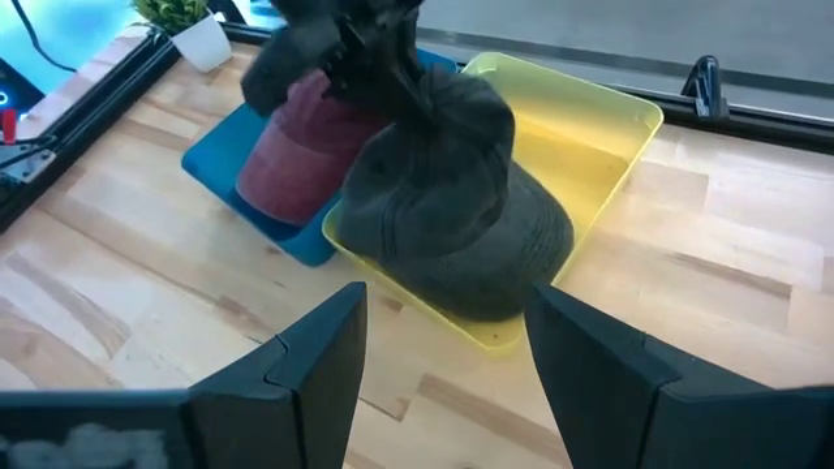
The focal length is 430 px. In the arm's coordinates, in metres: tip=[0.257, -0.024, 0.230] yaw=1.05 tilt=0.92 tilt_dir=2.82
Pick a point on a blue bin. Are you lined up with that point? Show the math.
Blue bin: pixel (215, 156)
Going straight down, the gripper lands at: (512, 425)
Error right in the picture: about -0.283 m
Error up in the picture: about 0.266 m
Picture right, in the arm's axes = (cos(yaw), sin(yaw)) = (cos(1.05), sin(1.05)) = (0.498, 0.867)
Picture up, in the arm's axes = (-sin(yaw), cos(yaw)) = (-0.867, 0.498)
Move = error right * picture right + error up * picture up = -0.283 * (0.498, 0.867) + 0.266 * (-0.867, 0.498) = (-0.372, -0.113) m
Target = tip + move = (0.257, -0.024) + (-0.372, -0.113) = (-0.115, -0.137) m
Distance to move = sqrt((-0.372)^2 + (-0.113)^2) = 0.389 m
Lined up (within 0.02 m)? 0.389 >= 0.02, so no
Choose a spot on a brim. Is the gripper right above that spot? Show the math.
Brim: pixel (476, 282)
Going straight down, the gripper lands at: (512, 425)
Error right in the picture: about -0.014 m
Error up in the picture: about 0.095 m
Picture right, in the arm's axes = (cos(yaw), sin(yaw)) = (cos(1.05), sin(1.05)) = (0.498, 0.867)
Picture up, in the arm's axes = (-sin(yaw), cos(yaw)) = (-0.867, 0.498)
Move = error right * picture right + error up * picture up = -0.014 * (0.498, 0.867) + 0.095 * (-0.867, 0.498) = (-0.089, 0.035) m
Target = tip + move = (0.257, -0.024) + (-0.089, 0.035) = (0.168, 0.011) m
Distance to move = sqrt((-0.089)^2 + 0.035^2) = 0.096 m
Lined up (within 0.02 m)? 0.096 >= 0.02, so no
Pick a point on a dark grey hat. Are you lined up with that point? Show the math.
Dark grey hat: pixel (459, 223)
Going straight down, the gripper lands at: (512, 425)
Error right in the picture: about -0.020 m
Error up in the picture: about 0.123 m
Picture right, in the arm's axes = (cos(yaw), sin(yaw)) = (cos(1.05), sin(1.05)) = (0.498, 0.867)
Picture up, in the arm's axes = (-sin(yaw), cos(yaw)) = (-0.867, 0.498)
Move = error right * picture right + error up * picture up = -0.020 * (0.498, 0.867) + 0.123 * (-0.867, 0.498) = (-0.117, 0.044) m
Target = tip + move = (0.257, -0.024) + (-0.117, 0.044) = (0.140, 0.020) m
Distance to move = sqrt((-0.117)^2 + 0.044^2) = 0.125 m
Lined up (within 0.02 m)? 0.125 >= 0.02, so no
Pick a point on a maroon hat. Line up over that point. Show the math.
Maroon hat: pixel (319, 129)
Going straight down, the gripper lands at: (512, 425)
Error right in the picture: about -0.142 m
Error up in the picture: about 0.241 m
Picture right, in the arm's axes = (cos(yaw), sin(yaw)) = (cos(1.05), sin(1.05)) = (0.498, 0.867)
Picture up, in the arm's axes = (-sin(yaw), cos(yaw)) = (-0.867, 0.498)
Move = error right * picture right + error up * picture up = -0.142 * (0.498, 0.867) + 0.241 * (-0.867, 0.498) = (-0.280, -0.003) m
Target = tip + move = (0.257, -0.024) + (-0.280, -0.003) = (-0.023, -0.027) m
Distance to move = sqrt((-0.280)^2 + (-0.003)^2) = 0.280 m
Lined up before the move (within 0.02 m)? 0.280 >= 0.02, so no
